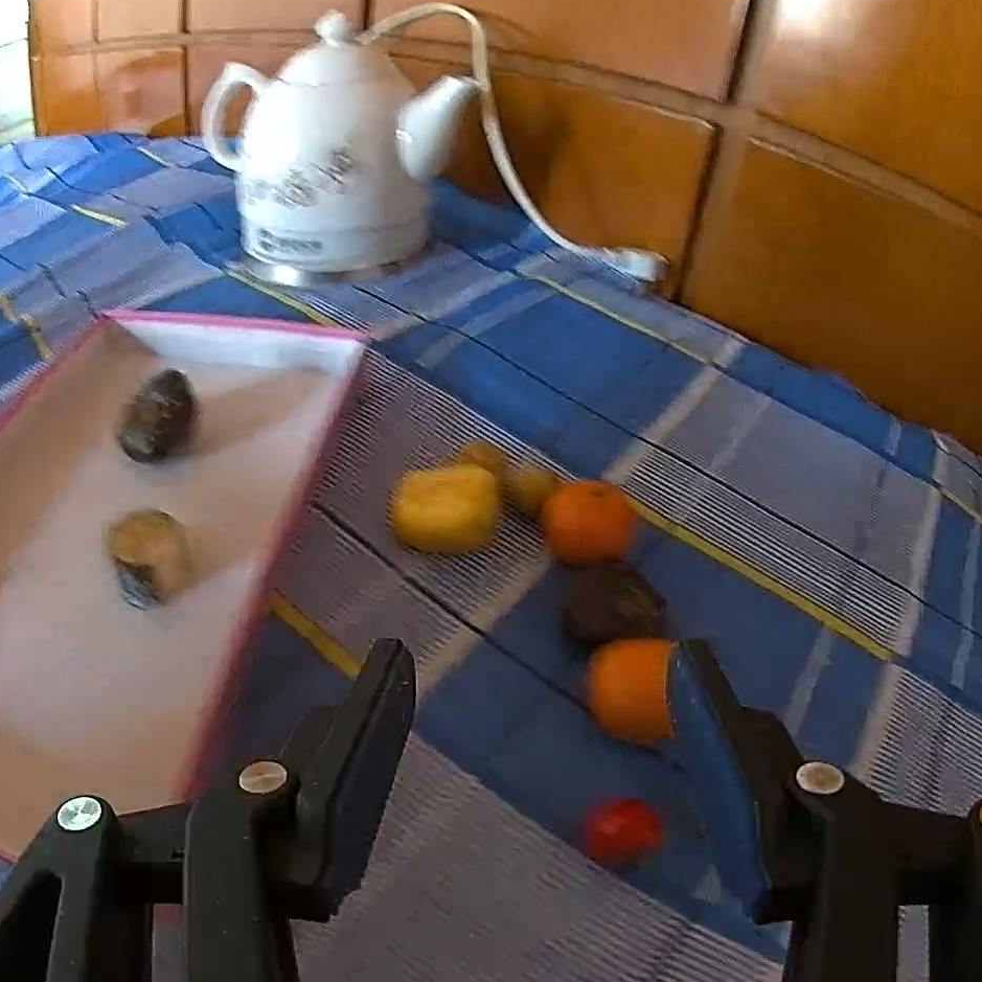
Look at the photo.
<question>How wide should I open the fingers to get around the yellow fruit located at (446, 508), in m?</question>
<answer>0.049m.</answer>
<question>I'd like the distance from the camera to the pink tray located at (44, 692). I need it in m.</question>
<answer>0.187m.</answer>
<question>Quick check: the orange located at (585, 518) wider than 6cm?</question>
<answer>No.</answer>
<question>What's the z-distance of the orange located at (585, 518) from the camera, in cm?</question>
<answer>27.2cm.</answer>
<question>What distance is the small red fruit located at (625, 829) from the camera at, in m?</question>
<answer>0.185m.</answer>
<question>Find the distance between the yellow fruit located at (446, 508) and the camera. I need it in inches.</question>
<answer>10.6in.</answer>
